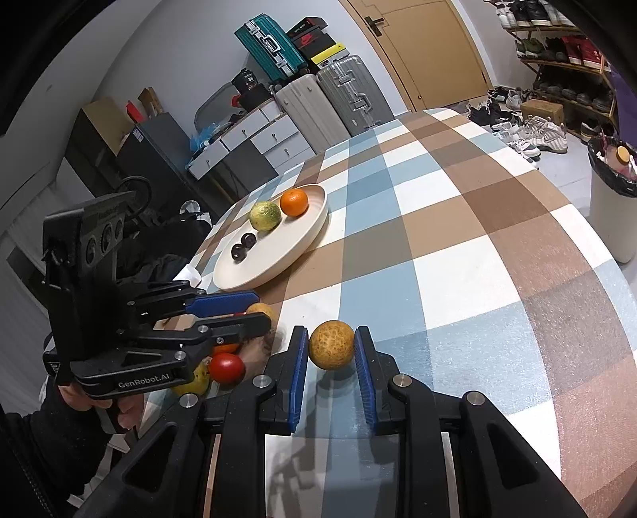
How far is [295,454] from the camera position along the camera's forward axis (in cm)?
14.1

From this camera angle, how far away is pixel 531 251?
14.5 cm

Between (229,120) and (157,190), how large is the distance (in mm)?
1158

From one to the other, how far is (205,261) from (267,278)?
0.34 m

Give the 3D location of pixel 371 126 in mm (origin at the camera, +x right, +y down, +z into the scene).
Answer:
(356, -1256, 1771)

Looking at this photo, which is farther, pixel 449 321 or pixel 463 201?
pixel 463 201

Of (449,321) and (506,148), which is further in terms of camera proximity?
(506,148)

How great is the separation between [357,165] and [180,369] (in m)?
0.42

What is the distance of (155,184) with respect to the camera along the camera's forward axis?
2148 millimetres

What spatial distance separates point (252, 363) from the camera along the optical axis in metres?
0.23

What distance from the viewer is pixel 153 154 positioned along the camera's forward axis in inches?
74.39

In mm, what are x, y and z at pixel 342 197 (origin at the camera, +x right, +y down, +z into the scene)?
(19, -120, 363)

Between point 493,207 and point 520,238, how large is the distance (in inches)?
1.97

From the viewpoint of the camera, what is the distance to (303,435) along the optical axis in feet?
0.49

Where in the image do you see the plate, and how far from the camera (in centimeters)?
(315, 235), 29.1 centimeters

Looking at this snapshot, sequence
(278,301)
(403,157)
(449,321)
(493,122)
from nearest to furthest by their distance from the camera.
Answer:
(449,321) → (278,301) → (403,157) → (493,122)

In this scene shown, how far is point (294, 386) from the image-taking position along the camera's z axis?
3.21 inches

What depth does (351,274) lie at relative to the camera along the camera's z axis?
23.8cm
